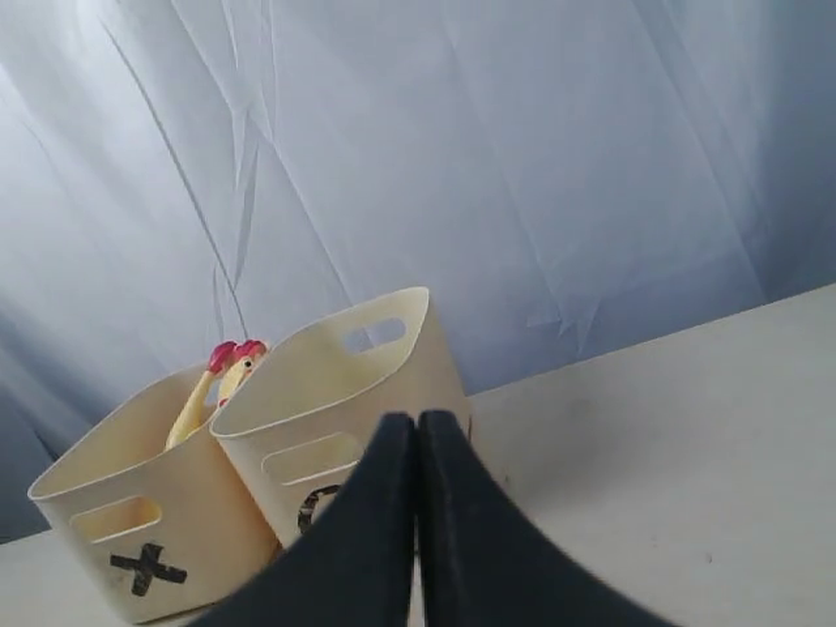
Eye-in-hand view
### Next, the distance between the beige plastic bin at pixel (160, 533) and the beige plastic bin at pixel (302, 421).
Best guess: 17.7 centimetres.

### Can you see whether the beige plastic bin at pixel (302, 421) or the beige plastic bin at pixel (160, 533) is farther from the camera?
The beige plastic bin at pixel (160, 533) is farther.

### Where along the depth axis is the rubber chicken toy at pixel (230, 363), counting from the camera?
Approximately 72.0 centimetres.

